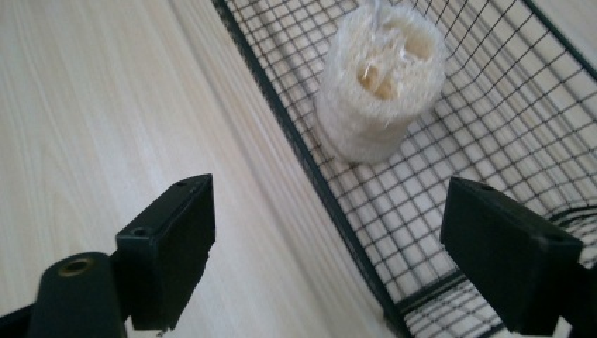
At what distance from the camera does point [487, 218] appear (cm)?
approximately 7.6 centimeters
If I'm looking through this camera, how far away is point [349, 69] (cm)?
approximately 15.0 centimeters
Distance between point [423, 309] and point [407, 285] please
[cm]
approximately 1.7 centimeters
Less than 40 centimeters from the camera: is that where point [182, 135] is? Yes or no?
yes
Point [324, 111] from point [349, 69], distance (cm)?
approximately 4.1 centimeters
What depth does the camera see point [435, 76] at (cm)?
approximately 15.5 centimeters
